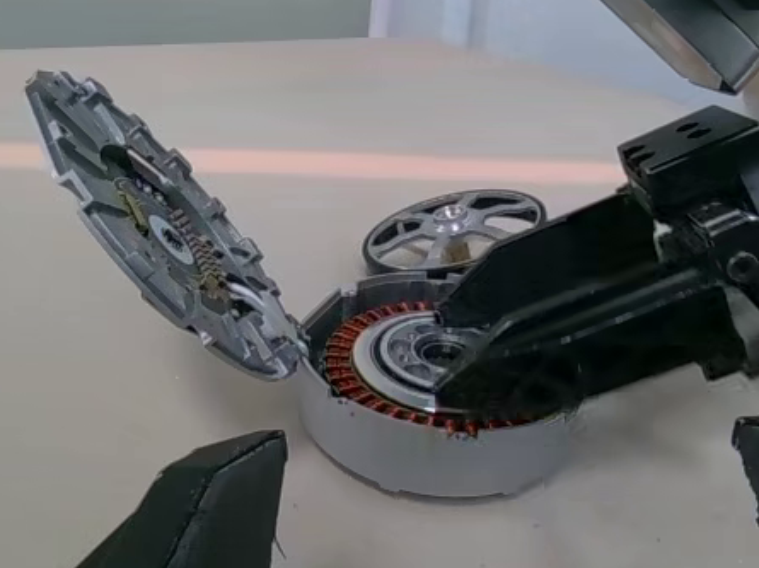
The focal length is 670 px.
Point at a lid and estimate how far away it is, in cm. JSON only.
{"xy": [164, 229], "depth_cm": 14.7}
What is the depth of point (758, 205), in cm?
15.0
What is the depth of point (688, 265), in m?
0.15
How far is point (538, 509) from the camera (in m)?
0.17
